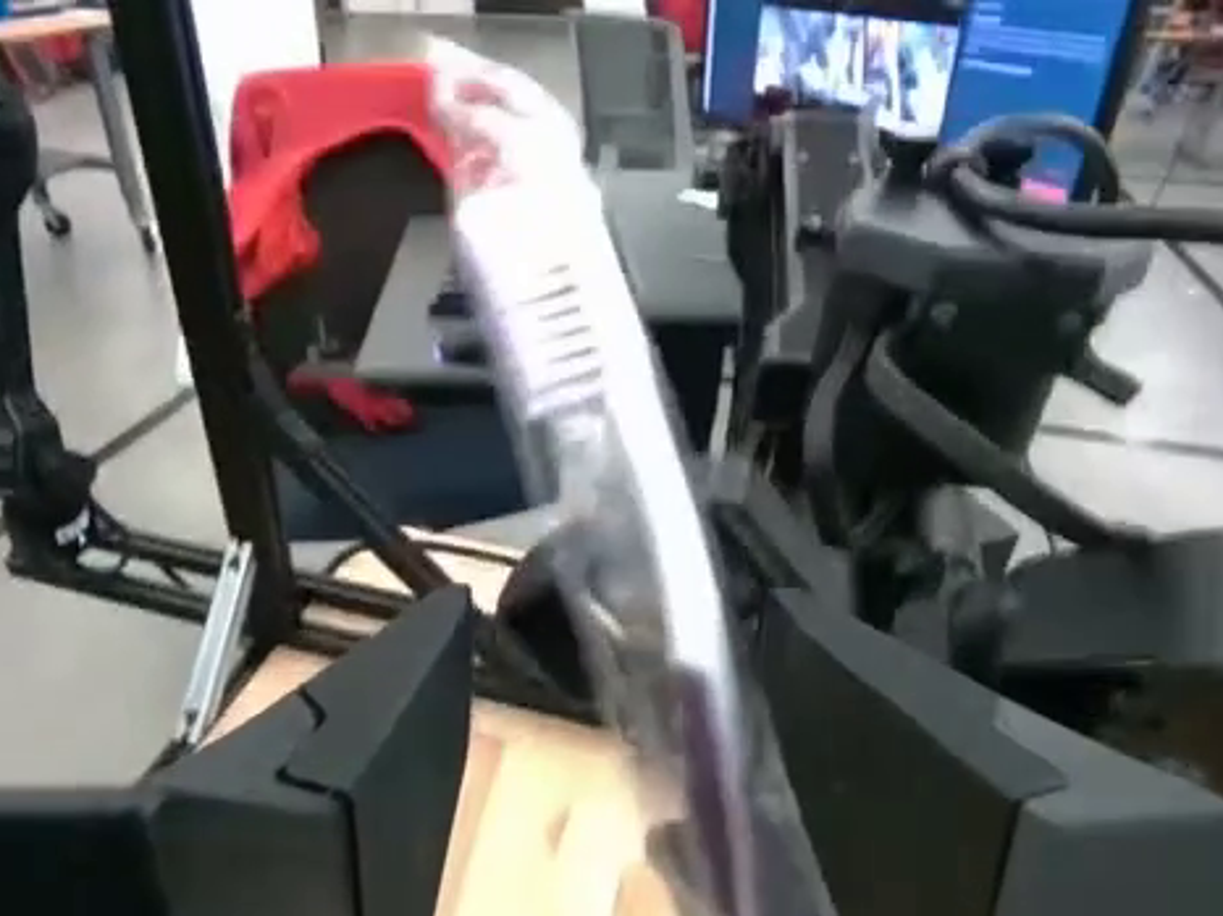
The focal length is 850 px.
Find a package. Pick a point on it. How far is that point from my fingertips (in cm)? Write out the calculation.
Where the fingertips would meet: pixel (620, 620), depth ≈ 10.9 cm
Package: pixel (534, 248), depth ≈ 12.0 cm
Forward = object depth - fingertip depth = 12.0 - 10.9 = 1.1 cm
Right of the fingertips ≈ -1.1 cm
Down from the fingertips ≈ -5.0 cm
Straight-line distance = √(forward² + right² + down²) = √(1.1² + (-1.1)² + (-5.0)²) = 5.2 cm
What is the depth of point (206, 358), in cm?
56.6
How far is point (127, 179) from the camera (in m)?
3.94
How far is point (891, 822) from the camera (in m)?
0.07
